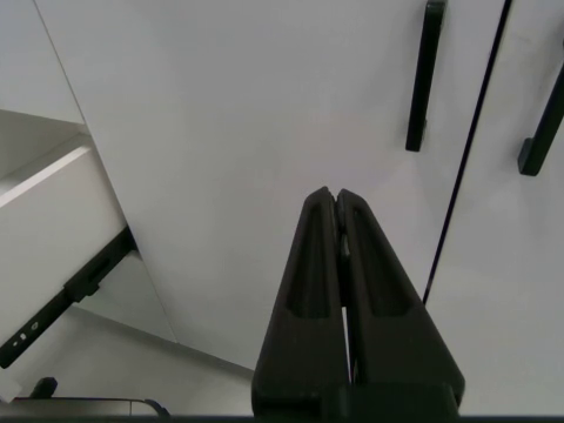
(1) Relative to the camera, is the surface at <165, 142> nearer than the surface at <442, 259>? Answer yes or no.
Solution: no
(2) please estimate depth for the white cabinet doors seen at <286, 106>
Give it in centimetres. A rough figure will do. Just the number.
Solution: 30
(3) What's the difference between how far the surface at <195, 280> is and how far the surface at <279, 253> is from the camera (centimetres)? A rough figure will do. Just the number.
Solution: 11
(4) What distance is the surface at <178, 88> from the camera at (centimetres)? A rough figure will do. Just the number.
Solution: 34
